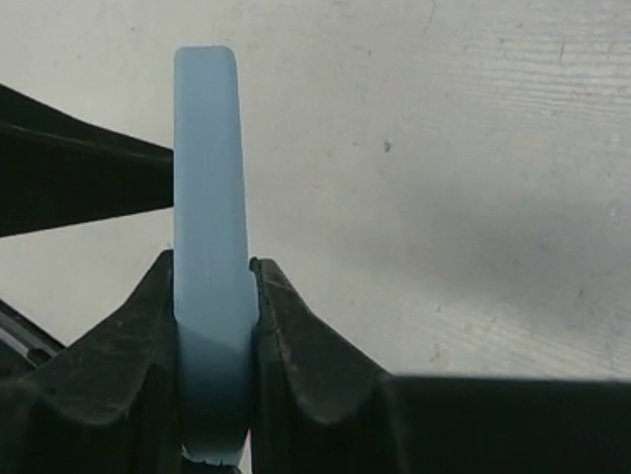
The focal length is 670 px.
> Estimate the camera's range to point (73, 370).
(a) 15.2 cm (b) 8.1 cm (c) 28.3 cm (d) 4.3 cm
b
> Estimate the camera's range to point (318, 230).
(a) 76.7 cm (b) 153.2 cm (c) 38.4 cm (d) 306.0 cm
c
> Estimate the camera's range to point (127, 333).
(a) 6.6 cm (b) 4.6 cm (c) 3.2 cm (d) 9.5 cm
d
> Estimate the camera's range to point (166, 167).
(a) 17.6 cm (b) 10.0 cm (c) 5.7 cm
a
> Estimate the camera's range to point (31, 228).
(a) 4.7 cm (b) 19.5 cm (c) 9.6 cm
b
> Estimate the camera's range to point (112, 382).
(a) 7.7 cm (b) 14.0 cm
a
